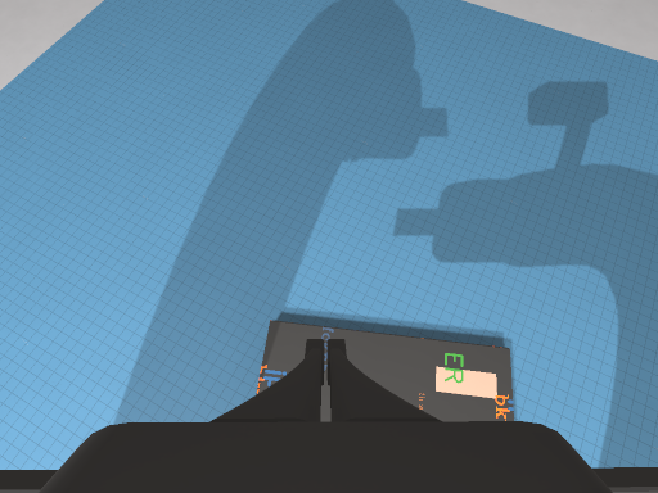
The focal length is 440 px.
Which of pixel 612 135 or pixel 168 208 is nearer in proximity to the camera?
pixel 168 208

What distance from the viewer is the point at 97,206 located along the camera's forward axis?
1.307 feet

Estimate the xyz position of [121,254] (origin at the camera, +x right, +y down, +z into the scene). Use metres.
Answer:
(-0.179, 0.007, 0.377)

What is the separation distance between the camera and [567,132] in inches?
16.97

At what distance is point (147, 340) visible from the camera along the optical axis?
0.343 meters

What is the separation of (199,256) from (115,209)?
0.096m

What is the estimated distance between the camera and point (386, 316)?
35.0cm

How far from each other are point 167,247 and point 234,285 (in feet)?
0.234

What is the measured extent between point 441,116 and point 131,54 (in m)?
0.346

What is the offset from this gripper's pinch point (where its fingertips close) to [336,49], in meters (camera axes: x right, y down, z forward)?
(0.009, -0.256, 0.332)

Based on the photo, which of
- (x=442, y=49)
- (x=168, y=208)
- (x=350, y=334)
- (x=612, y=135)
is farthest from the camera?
(x=442, y=49)

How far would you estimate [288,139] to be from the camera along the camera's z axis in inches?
16.95

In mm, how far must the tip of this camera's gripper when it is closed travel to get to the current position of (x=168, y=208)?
291

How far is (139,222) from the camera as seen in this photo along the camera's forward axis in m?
0.390

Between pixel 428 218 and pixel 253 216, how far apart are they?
15.7 cm

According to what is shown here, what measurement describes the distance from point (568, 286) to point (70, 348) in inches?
15.90

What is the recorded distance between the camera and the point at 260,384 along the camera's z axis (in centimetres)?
31.2

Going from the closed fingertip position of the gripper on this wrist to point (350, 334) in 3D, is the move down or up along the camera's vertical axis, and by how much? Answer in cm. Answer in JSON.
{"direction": "down", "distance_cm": 3.0}

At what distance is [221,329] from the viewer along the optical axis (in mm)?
347

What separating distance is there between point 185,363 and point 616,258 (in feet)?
1.199

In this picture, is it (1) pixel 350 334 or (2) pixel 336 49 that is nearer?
(1) pixel 350 334

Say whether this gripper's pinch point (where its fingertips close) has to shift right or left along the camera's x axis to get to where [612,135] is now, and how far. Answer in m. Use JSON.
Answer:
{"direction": "right", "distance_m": 0.280}

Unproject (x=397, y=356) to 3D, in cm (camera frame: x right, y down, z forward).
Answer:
(5.1, 8.1, 32.0)

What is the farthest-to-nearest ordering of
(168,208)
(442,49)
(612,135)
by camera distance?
(442,49)
(612,135)
(168,208)

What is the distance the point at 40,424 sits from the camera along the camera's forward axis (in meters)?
0.317

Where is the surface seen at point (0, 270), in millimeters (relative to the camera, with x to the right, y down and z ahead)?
(-280, 20, 371)
